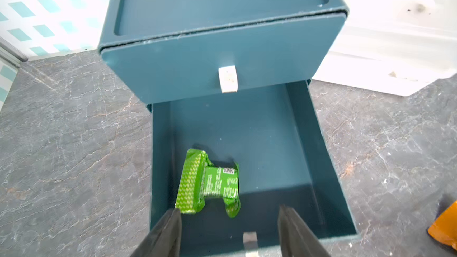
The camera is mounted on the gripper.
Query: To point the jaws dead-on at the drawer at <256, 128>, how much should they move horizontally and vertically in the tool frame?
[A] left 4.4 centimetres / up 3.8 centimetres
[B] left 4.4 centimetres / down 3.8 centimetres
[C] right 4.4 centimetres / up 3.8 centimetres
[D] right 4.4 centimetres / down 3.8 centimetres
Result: [D]
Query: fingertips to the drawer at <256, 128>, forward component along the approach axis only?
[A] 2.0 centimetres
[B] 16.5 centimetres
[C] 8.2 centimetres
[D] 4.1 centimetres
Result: [B]
